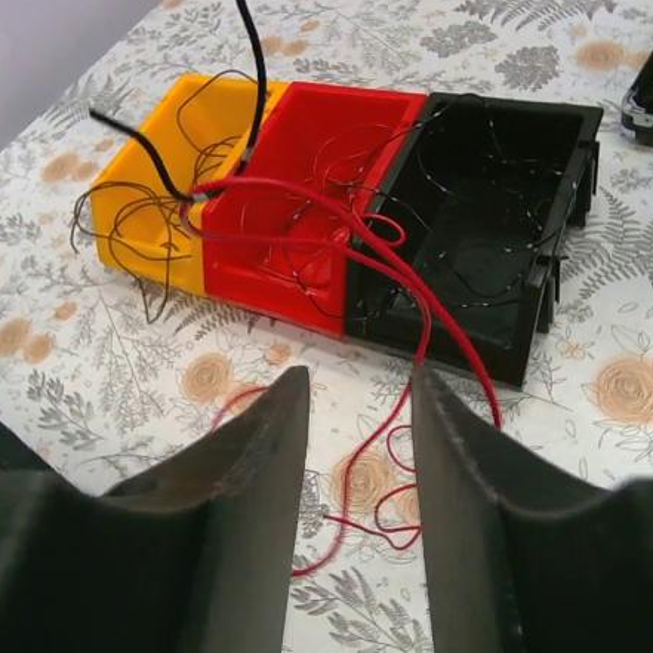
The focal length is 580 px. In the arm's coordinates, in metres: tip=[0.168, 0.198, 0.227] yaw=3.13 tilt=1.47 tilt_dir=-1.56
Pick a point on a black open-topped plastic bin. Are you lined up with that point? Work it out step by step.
Black open-topped plastic bin: at (484, 187)
Going straight down, the gripper lands at: (468, 548)
Offset right in the picture ≈ 0.038 m
Offset up in the picture ≈ 0.257 m
Picture right, in the arm's axes = (cos(yaw), sin(yaw)) = (cos(3.13), sin(3.13)) = (-1.000, 0.012)
Picture up, in the arm's axes = (-sin(yaw), cos(yaw)) = (-0.012, -1.000)
Move = offset right * picture right + offset up * picture up = 0.038 * (-1.000, 0.012) + 0.257 * (-0.012, -1.000) = (-0.041, -0.257) m
New position = tip + move = (0.168, 0.198) + (-0.041, -0.257) = (0.127, -0.059) m
Distance to move = sqrt((-0.041)^2 + (-0.257)^2) = 0.260 m
Lined up (within 0.02 m)? 0.260 >= 0.02, so no
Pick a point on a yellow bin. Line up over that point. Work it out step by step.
Yellow bin: at (218, 111)
Going straight down, the gripper lands at: (468, 548)
Offset right in the picture ≈ -0.180 m
Offset up in the picture ≈ 0.365 m
Picture right, in the arm's axes = (cos(yaw), sin(yaw)) = (cos(3.13), sin(3.13)) = (-1.000, 0.012)
Picture up, in the arm's axes = (-sin(yaw), cos(yaw)) = (-0.012, -1.000)
Move = offset right * picture right + offset up * picture up = -0.180 * (-1.000, 0.012) + 0.365 * (-0.012, -1.000) = (0.176, -0.367) m
New position = tip + move = (0.168, 0.198) + (0.176, -0.367) = (0.344, -0.169) m
Distance to move = sqrt(0.176^2 + (-0.367)^2) = 0.407 m
Lined up to begin with (within 0.02 m)? 0.407 >= 0.02, so no
